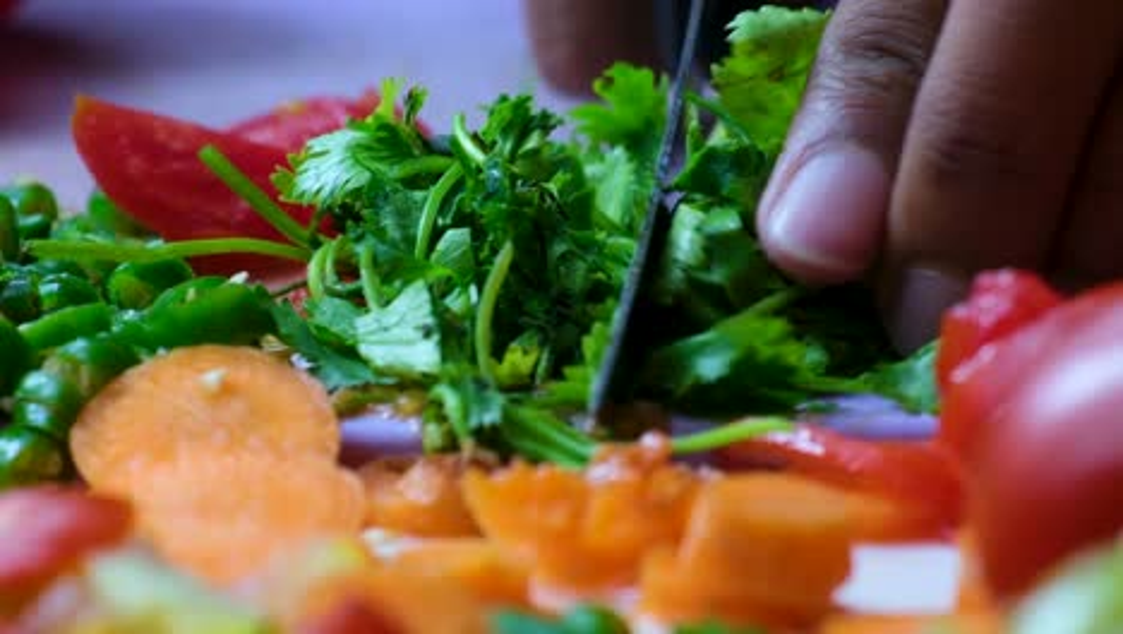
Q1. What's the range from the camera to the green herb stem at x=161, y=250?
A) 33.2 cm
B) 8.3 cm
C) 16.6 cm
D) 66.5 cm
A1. A

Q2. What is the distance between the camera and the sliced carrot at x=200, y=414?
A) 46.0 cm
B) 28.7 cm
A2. B

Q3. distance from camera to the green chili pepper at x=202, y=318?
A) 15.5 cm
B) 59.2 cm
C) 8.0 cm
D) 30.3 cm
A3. D

